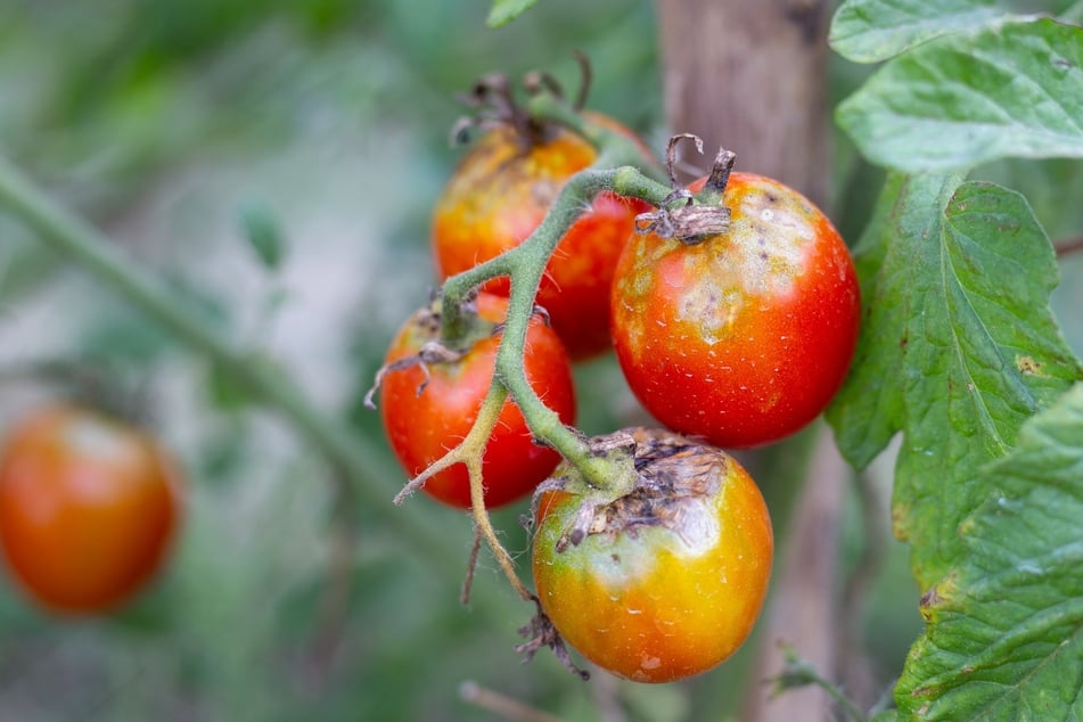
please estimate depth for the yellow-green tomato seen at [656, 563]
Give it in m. 0.280 m
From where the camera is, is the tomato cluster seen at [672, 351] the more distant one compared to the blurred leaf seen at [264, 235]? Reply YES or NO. NO
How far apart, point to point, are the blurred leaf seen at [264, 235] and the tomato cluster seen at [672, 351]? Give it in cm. 17.2 cm
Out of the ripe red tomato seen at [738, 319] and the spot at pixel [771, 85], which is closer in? the ripe red tomato seen at [738, 319]
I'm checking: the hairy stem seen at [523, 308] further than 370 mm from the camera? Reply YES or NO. NO
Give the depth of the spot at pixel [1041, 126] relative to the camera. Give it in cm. 26.0 cm
